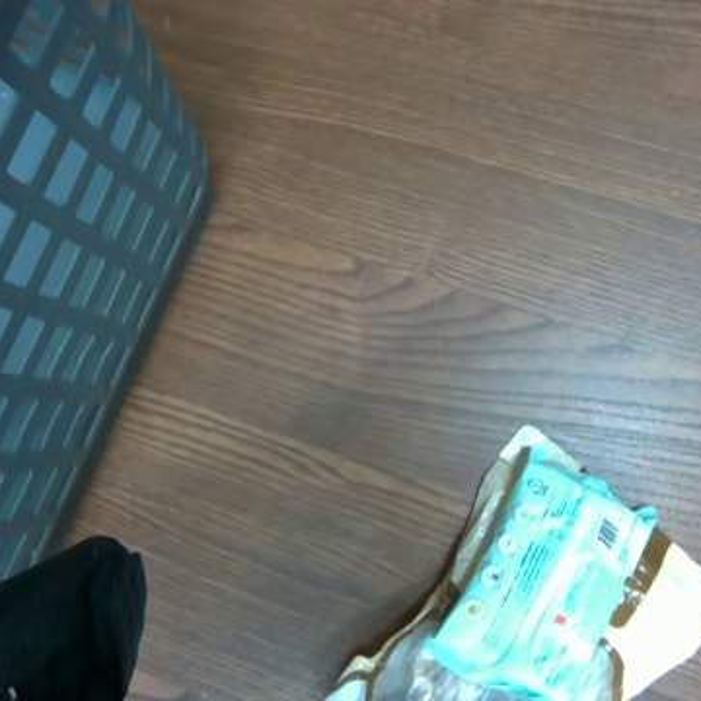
Prompt: I wonder which is closer to the gripper fingertips, the snack bag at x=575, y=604 or the grey slatted basket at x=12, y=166. Answer in a sentence.
Response: The grey slatted basket is the nearer one.

